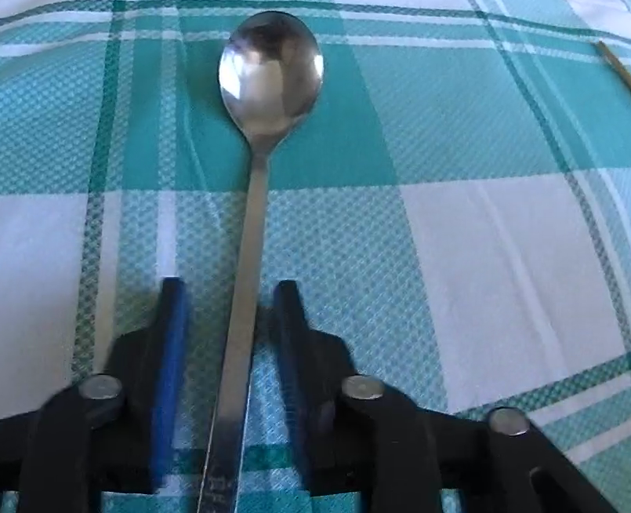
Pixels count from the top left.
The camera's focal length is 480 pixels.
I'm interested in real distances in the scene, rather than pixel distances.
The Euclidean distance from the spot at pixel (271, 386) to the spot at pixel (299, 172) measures 6.8 centimeters.
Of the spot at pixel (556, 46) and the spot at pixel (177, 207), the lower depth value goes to the spot at pixel (177, 207).
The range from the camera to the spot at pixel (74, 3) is 16.9 centimeters.
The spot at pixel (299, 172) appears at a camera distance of 15.5 centimeters.
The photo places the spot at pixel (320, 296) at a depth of 13.8 centimeters.
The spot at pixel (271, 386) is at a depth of 12.4 centimeters.
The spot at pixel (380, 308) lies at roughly 14.0 centimeters from the camera.
